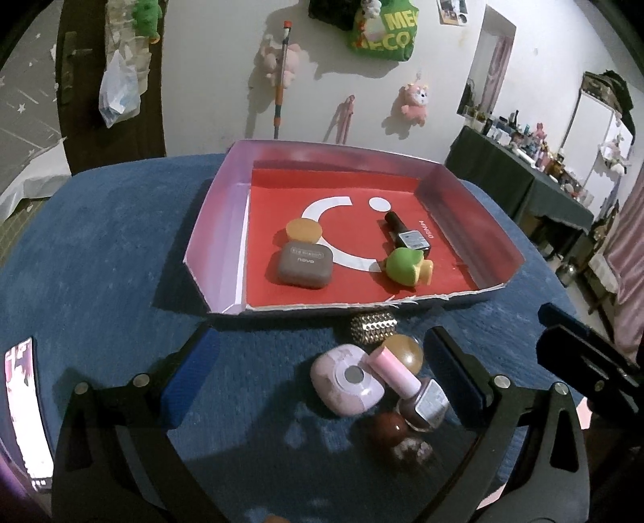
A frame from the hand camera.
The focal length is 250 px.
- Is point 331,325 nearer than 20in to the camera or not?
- yes
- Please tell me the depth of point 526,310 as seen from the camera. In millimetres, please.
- Around 243mm.
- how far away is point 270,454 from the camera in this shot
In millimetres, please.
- It's roughly 122mm from the lens.
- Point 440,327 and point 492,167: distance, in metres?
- Somewhere around 1.419m.
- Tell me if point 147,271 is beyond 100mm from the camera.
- yes
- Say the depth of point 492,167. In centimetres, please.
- 106.3cm, roughly.
